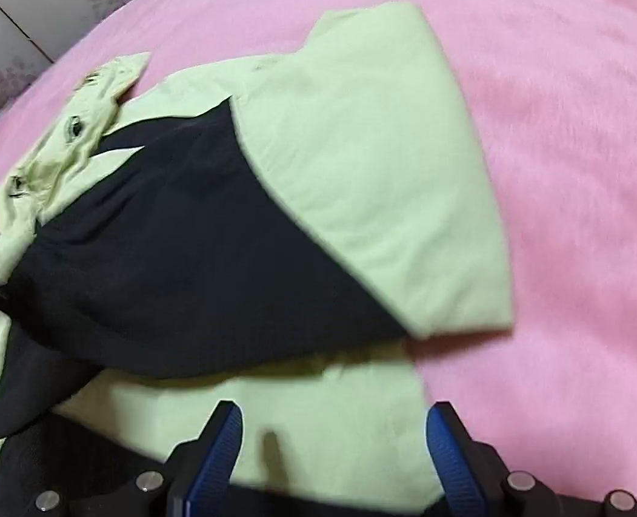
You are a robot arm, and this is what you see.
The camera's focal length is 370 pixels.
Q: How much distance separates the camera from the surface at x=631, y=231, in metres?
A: 0.121 metres
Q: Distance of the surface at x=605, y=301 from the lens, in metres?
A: 0.117 metres
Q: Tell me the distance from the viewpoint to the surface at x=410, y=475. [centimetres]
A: 11.3 centimetres
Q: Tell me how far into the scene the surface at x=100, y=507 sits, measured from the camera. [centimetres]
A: 6.1 centimetres
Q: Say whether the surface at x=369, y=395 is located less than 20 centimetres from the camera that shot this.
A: yes
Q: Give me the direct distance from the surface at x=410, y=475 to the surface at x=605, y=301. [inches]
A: 4.1 inches
